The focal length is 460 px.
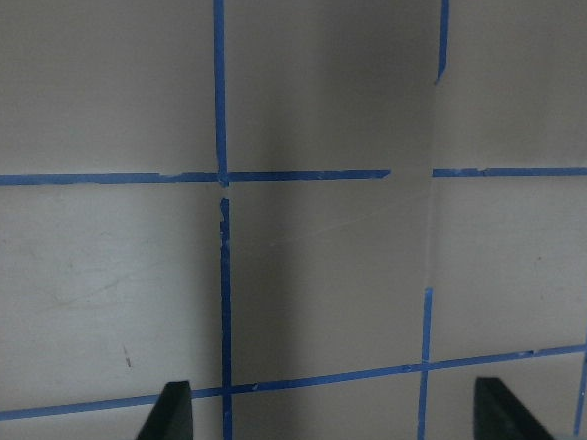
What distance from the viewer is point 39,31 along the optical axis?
42.6 centimetres

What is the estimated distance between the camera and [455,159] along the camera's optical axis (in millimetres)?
538

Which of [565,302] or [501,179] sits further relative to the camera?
[565,302]

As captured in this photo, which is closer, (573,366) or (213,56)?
(213,56)

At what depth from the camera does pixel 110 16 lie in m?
0.437

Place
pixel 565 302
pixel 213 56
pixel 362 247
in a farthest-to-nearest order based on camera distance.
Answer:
pixel 565 302, pixel 362 247, pixel 213 56

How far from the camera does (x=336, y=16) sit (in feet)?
1.587

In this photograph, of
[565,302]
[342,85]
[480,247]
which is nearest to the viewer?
[342,85]

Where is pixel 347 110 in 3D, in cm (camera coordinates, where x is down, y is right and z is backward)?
(-11.8, 5.8, -50.1)

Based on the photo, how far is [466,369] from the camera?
23.00 inches

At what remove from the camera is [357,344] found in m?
0.544

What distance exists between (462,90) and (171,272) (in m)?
0.382

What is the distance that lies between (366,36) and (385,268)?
258mm

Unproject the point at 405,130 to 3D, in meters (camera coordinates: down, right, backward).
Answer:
(-0.100, 0.125, -0.519)

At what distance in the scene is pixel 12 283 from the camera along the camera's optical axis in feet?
1.480

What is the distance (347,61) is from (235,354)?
13.46 inches

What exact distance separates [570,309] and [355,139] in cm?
37.6

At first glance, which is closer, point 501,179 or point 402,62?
point 402,62

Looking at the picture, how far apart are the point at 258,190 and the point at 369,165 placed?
0.417 feet

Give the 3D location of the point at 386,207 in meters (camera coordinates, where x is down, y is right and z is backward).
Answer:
(-0.014, 0.106, -0.527)

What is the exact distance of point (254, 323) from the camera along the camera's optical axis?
51.2 cm

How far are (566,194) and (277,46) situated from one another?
40.2 cm

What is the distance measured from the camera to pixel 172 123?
46.3cm
